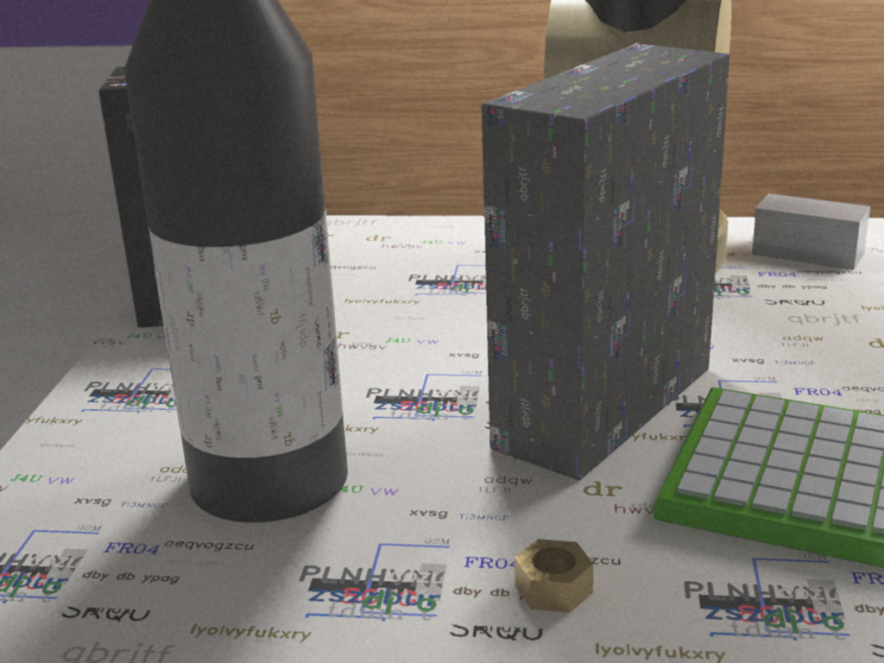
(1) how far away is the block @ [811, 230] from the box @ [600, 249]
Solution: 0.357 meters
(2) am i right that the block @ [811, 230] is further from camera than the box @ [600, 249]
Yes or no?
Solution: Yes
(3) Identify whichever of the spot at [498, 283] and the nut @ [553, 575] lies farther from the camera.
Solution: The spot at [498, 283]
(4) Estimate how far from the lens the spot at [194, 328] is.
Solution: 0.576 meters
(5) Would you say the spot at [325, 154] lies more than 3 meters from where the camera is? Yes or no?
Solution: No
